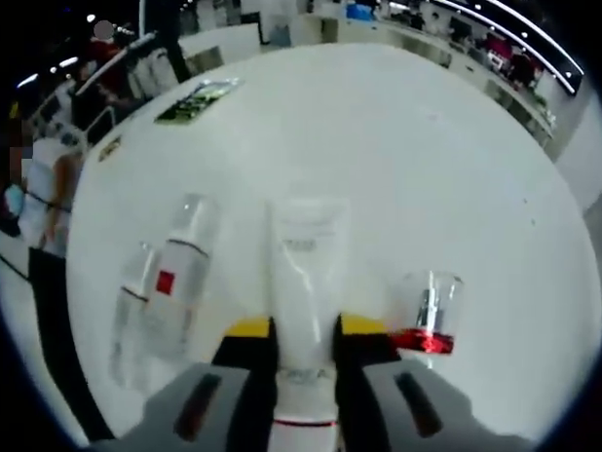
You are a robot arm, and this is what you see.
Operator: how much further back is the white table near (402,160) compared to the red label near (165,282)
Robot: 8.1cm.
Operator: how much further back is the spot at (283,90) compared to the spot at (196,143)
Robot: 5.6cm.
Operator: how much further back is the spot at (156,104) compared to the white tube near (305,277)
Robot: 18.4cm.
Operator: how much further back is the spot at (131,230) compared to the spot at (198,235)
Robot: 3.1cm.
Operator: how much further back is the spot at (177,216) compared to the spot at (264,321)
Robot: 3.6cm.
